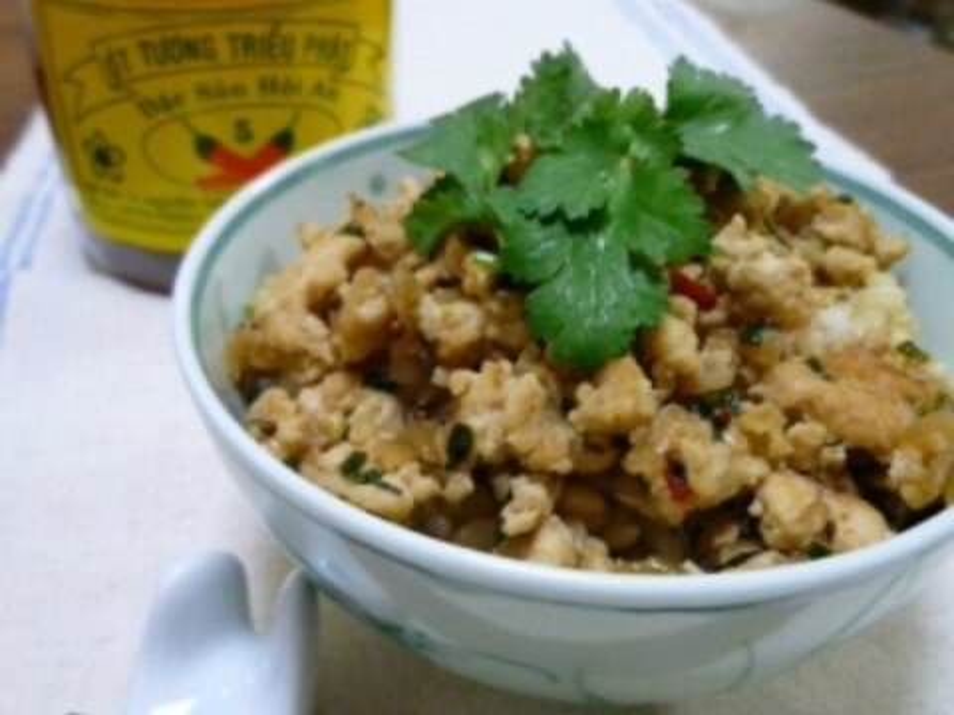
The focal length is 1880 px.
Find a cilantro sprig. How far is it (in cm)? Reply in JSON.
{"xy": [597, 189], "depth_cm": 28.8}
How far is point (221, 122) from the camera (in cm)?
37.0
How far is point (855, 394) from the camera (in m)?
0.28
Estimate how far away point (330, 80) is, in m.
0.38
